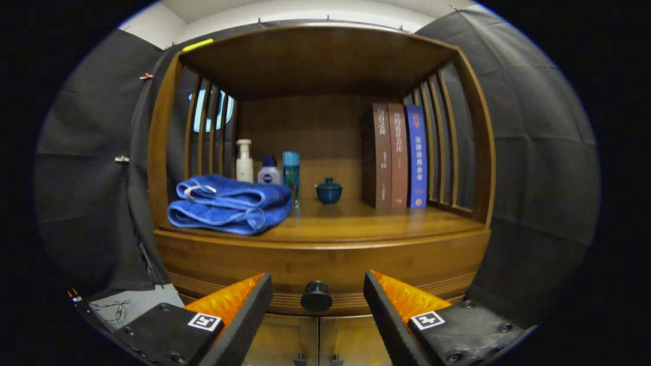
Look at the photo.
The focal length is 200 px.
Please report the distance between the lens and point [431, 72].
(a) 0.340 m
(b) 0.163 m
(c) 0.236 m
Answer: a
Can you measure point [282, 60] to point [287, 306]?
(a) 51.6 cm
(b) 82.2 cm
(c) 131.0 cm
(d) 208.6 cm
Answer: a
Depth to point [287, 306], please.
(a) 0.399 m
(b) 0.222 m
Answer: b
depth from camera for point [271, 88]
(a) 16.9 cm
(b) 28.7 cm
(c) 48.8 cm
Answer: c
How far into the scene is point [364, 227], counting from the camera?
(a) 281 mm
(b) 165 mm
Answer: a
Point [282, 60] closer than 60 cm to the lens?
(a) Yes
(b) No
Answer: a
